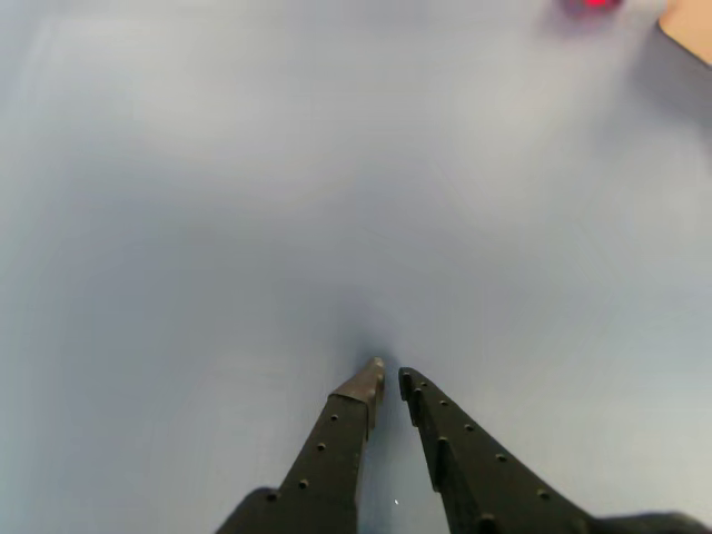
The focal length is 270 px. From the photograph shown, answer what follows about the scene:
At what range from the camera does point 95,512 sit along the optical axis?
0.408 feet

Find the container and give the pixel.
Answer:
(692, 29)

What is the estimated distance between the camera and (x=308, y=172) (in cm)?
13.9

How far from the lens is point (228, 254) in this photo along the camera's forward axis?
0.14m

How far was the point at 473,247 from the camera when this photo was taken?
0.13 metres

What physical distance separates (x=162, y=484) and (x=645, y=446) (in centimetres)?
22.2

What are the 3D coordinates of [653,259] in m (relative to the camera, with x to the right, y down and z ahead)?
(0.146, -0.004, 0.129)

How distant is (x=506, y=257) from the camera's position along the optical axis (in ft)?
0.43

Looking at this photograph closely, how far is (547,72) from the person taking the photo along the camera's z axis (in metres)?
0.14

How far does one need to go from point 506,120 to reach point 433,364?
0.13 metres

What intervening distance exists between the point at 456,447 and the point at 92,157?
20.9 cm

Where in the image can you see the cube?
(595,6)

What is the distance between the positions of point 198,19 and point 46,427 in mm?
227

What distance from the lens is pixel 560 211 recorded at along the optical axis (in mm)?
133

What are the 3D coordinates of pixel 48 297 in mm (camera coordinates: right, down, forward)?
(-151, 15, 135)

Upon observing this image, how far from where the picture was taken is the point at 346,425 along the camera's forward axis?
82mm
